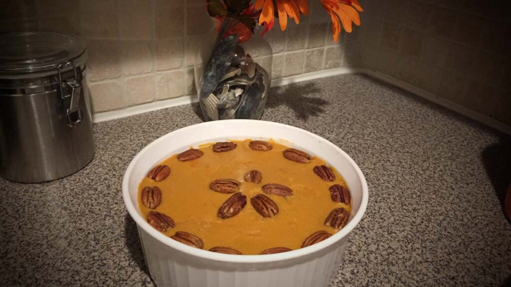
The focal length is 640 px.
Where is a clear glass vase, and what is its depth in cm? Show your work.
Pixel: (232, 76)
Opposite edges: (232, 35), (232, 118)
Size in pixels = 118 - 35 = 83 px
Real size: about 12.0 cm
Depth = focal length * real size / size in pixels = 640 * 12.0 / 83 = 92.5 cm
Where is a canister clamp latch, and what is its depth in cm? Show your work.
Pixel: (71, 94)
Opposite edges: (66, 62), (76, 125)
Size in pixels = sqrt((76 - 66)^2 + (125 - 62)^2) = 64 px
Real size: about 8.2 cm
Depth = focal length * real size / size in pixels = 640 * 8.2 / 64 = 82.0 cm
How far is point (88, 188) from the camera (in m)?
0.847
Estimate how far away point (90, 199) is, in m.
0.831
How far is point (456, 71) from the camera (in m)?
1.067
